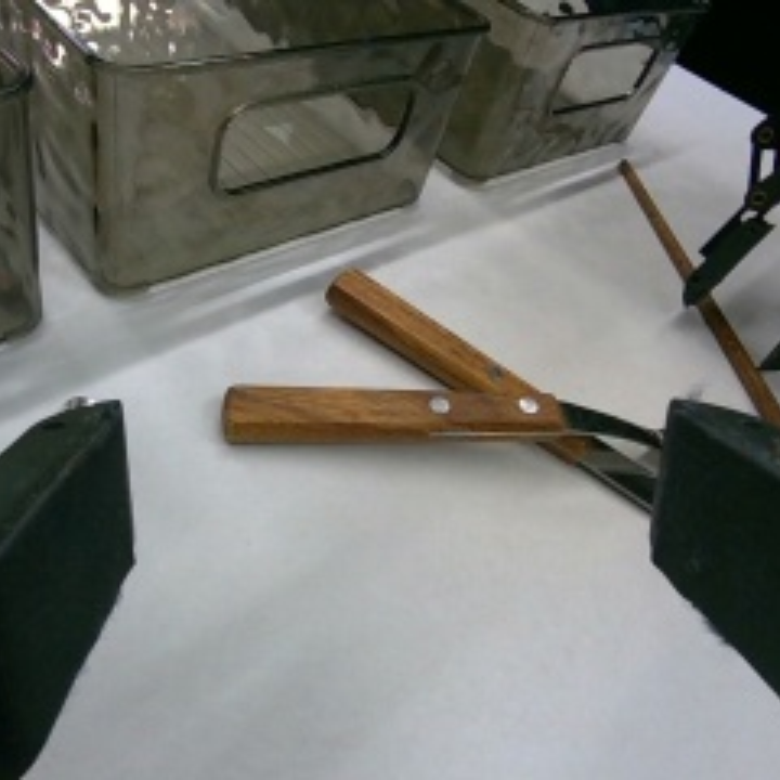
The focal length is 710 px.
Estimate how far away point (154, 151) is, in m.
0.192
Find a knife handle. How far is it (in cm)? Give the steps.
Pixel: (274, 414)
Edge pixels: (225, 416), (560, 416)
Size in the image = 560 − 225 = 335 px
Real size ≈ 9.8 cm
Depth = focal length × real size / size in the image = 710 × 9.8 / 335 = 20.8 cm
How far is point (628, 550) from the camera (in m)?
0.208
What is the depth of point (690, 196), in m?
0.380
